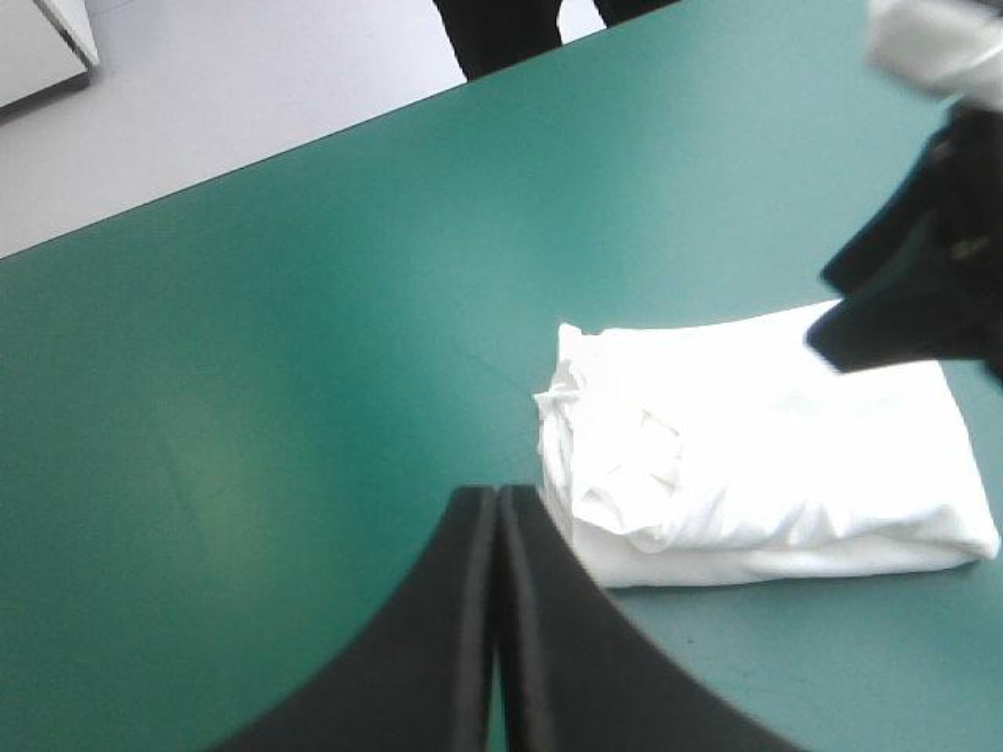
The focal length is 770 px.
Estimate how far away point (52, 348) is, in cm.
59.1
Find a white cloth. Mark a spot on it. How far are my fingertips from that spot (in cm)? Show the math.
Where the fingertips would meet: pixel (505, 541), depth ≈ 12.0 cm
White cloth: pixel (712, 458), depth ≈ 45.2 cm
Forward = object depth − fingertip depth = 45.2 − 12.0 = 33.2 cm
Right of the fingertips ≈ 12.4 cm
Down from the fingertips ≈ 3.9 cm
Distance = √(forward² + right² + down²) = √(33.2² + 12.4² + 3.9²) = 35.7 cm
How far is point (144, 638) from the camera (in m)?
0.468
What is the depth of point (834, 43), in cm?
60.1
